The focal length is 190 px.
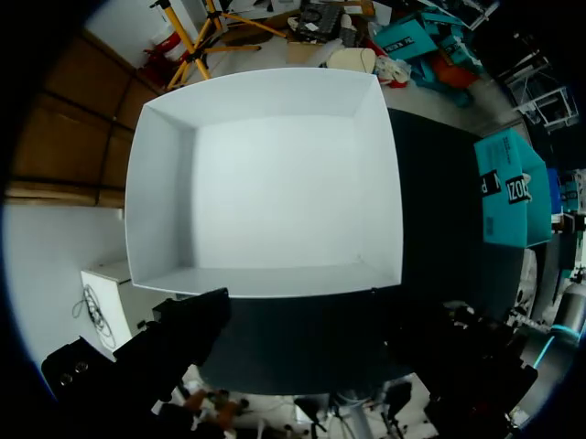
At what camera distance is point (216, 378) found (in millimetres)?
347

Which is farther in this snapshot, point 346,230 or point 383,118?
point 346,230

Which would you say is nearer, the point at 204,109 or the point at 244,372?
the point at 204,109

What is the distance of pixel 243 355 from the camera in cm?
34.7

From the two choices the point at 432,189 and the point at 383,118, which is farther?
the point at 432,189

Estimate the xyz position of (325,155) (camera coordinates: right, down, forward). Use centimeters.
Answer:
(5.1, -12.7, 34.1)

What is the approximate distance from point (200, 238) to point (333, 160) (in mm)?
292

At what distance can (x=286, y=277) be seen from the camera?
28.0cm

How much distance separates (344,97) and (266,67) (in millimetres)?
1260

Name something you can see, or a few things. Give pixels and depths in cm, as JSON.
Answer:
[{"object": "shoebox", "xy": [265, 183], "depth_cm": 34.1}]

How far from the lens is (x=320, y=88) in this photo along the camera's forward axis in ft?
0.807

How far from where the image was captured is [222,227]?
13.42 inches

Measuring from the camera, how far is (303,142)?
1.115 feet

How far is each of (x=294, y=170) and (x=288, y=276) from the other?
185 millimetres

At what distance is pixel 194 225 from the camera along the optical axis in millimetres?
340

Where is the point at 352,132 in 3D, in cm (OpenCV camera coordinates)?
(10.8, -18.2, 34.1)

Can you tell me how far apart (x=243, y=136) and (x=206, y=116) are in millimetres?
87

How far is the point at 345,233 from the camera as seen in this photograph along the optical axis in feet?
1.133
